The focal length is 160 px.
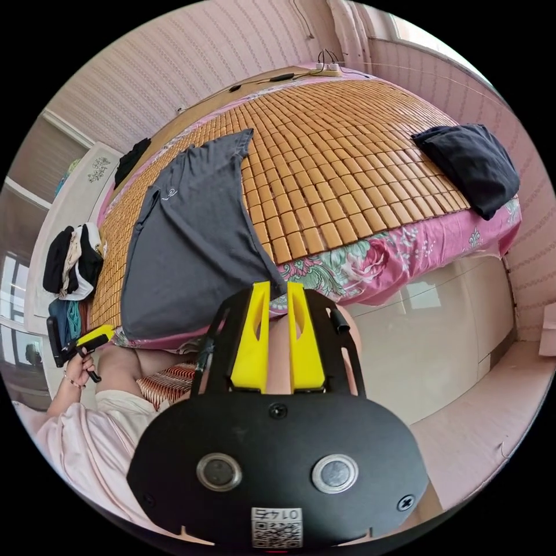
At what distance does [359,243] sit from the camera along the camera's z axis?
20.6 centimetres

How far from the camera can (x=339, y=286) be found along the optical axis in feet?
0.735

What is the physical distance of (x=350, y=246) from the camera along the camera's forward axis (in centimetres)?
21.0

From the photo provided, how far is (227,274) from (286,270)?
9.2cm

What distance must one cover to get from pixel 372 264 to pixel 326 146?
25.6 cm

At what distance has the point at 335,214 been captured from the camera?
0.728 ft

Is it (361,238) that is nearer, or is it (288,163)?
(361,238)

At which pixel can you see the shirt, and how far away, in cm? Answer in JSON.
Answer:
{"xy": [191, 243], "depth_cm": 28.9}

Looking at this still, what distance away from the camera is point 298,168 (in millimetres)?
256

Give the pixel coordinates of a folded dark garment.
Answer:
(469, 165)

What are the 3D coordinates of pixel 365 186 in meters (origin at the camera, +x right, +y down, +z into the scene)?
(0.141, -0.159, 0.215)

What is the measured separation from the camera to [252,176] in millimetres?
285

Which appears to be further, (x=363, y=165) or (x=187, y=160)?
(x=187, y=160)

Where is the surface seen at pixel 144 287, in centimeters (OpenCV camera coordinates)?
(-32.6, 0.9, 31.1)

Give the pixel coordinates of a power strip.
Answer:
[324,72]

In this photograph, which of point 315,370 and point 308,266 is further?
point 308,266

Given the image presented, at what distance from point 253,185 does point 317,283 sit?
0.722ft

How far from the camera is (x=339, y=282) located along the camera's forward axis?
223 mm

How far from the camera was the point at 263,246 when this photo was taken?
24.5 cm

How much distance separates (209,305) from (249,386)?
0.226 m
